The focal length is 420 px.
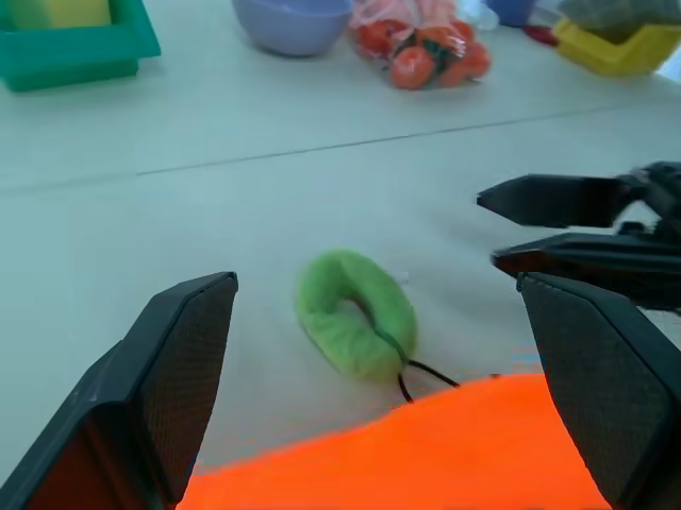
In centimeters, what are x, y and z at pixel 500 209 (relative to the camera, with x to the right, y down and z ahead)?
(8.8, -2.6, 23.2)

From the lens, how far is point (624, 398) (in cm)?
6.5

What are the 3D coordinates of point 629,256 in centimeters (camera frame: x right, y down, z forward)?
(10.7, 0.0, 15.4)

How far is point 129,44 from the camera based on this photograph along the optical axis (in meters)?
0.355

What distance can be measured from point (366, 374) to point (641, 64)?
753mm

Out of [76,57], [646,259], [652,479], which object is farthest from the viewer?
[76,57]

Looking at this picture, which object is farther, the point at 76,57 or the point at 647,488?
the point at 76,57

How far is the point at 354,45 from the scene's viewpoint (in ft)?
1.667

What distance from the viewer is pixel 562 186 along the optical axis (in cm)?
22.0

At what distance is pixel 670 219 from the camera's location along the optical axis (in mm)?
170

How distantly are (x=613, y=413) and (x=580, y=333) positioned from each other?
1.5 cm

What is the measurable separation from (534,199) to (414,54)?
0.917 ft

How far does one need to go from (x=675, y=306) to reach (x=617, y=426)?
128 mm

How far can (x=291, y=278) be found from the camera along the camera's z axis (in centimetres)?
24.9

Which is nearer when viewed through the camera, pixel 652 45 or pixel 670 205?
pixel 670 205

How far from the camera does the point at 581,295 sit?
0.261 ft

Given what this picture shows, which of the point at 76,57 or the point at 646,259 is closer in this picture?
the point at 646,259

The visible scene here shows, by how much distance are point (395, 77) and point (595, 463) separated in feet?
1.448

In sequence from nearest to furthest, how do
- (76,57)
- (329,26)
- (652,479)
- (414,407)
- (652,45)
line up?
(652,479)
(414,407)
(76,57)
(329,26)
(652,45)

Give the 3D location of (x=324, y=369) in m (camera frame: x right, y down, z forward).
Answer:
(-0.008, 0.057, 0.210)

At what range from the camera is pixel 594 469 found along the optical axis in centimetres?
7.3

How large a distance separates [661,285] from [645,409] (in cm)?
12.3

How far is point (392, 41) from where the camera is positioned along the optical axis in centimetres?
46.3
